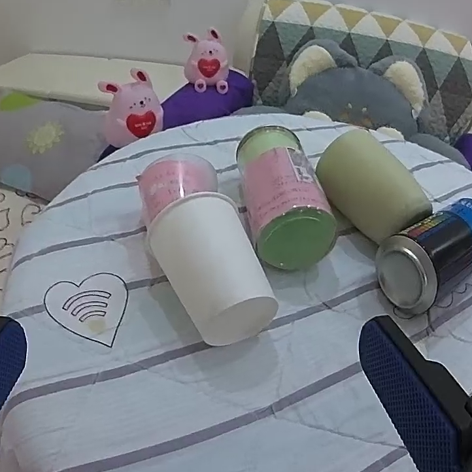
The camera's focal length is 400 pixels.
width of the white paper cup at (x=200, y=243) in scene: 5.6 cm
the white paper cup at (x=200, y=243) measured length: 10.1 cm
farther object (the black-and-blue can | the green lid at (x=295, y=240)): the green lid
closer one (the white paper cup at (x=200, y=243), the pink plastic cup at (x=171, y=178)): the white paper cup
